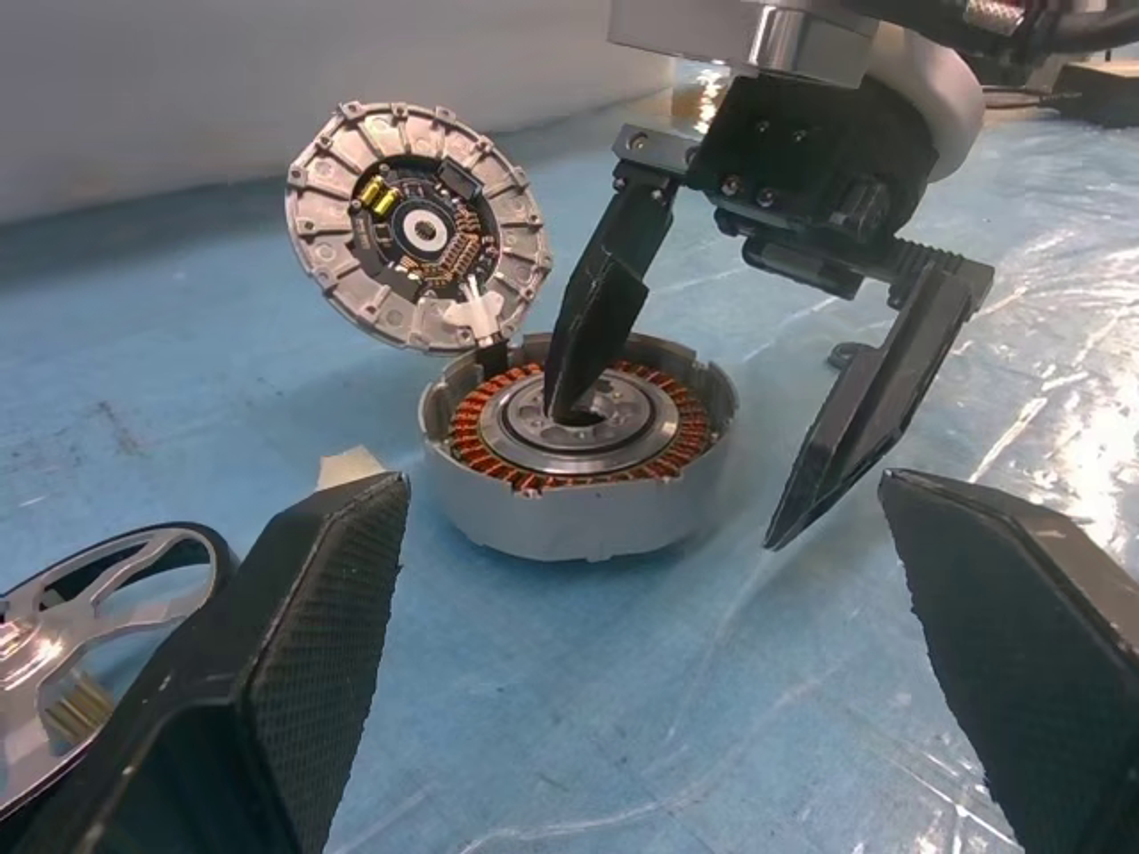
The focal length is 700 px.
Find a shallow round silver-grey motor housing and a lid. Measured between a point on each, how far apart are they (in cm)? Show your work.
Shallow round silver-grey motor housing: pixel (618, 481), depth ≈ 18.3 cm
Lid: pixel (417, 230), depth ≈ 22.9 cm
Offset across the image ≈ 10.1 cm
Depth offset = 22.9 − 18.3 = 4.6 cm
Straight-line distance = √(offset across the image² + depth offset²) = √(10.1² + 4.6²) = 11.1 cm
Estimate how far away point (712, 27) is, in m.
0.126
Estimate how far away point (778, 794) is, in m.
0.149
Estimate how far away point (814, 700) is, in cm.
16.8
